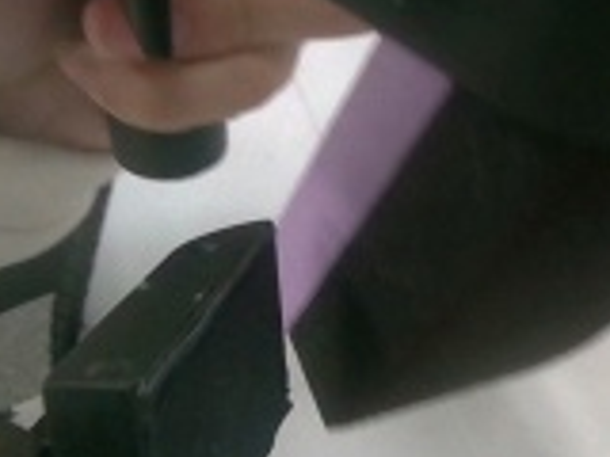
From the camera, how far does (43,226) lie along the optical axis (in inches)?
8.69

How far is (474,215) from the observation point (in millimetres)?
62

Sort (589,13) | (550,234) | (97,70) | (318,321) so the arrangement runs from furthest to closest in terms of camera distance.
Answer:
(97,70) → (318,321) → (550,234) → (589,13)

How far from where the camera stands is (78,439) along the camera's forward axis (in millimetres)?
86

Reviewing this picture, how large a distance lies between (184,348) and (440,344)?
29 mm

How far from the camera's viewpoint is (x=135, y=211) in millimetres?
378

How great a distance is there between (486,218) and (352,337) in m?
0.03

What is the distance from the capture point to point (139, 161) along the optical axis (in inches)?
6.86

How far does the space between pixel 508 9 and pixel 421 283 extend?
0.110 ft

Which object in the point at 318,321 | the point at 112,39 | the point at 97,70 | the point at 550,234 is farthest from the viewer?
the point at 97,70

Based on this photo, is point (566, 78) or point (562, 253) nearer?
point (566, 78)

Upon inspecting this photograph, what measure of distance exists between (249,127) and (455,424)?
22.4cm

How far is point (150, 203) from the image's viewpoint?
380 millimetres

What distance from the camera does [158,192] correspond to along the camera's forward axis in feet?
1.27

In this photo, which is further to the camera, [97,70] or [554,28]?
[97,70]

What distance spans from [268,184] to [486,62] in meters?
0.32

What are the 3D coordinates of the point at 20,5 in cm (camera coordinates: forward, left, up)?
(13.9, 4.2, 3.4)

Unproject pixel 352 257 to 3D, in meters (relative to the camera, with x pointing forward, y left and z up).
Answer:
(0.082, -0.005, -0.003)

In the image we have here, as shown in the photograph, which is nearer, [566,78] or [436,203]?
[566,78]

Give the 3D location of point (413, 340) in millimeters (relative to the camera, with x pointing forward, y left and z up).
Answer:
(75, -10, -10)

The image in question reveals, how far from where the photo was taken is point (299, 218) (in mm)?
103

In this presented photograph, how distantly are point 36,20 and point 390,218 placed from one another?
92mm

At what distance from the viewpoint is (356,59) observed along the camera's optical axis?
43.5 centimetres
